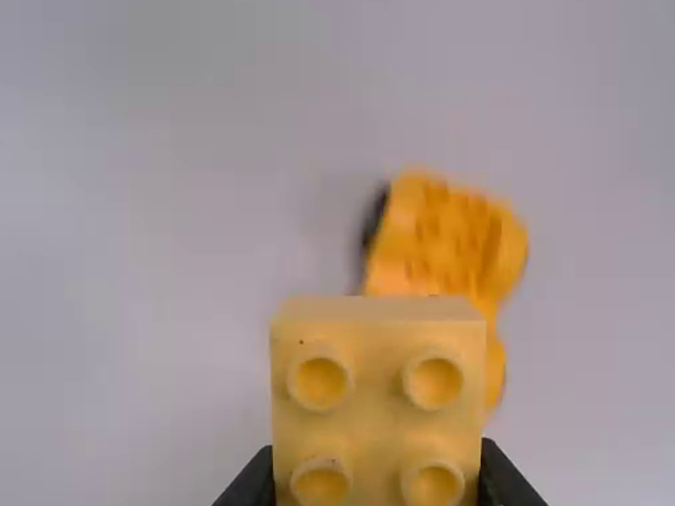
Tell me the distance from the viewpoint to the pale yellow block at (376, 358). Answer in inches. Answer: 3 inches
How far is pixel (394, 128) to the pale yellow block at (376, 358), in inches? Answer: 7 inches
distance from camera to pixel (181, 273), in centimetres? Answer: 20 centimetres
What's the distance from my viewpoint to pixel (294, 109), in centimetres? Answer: 23 centimetres
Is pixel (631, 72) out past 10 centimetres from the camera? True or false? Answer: True
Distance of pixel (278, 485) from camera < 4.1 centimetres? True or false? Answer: False
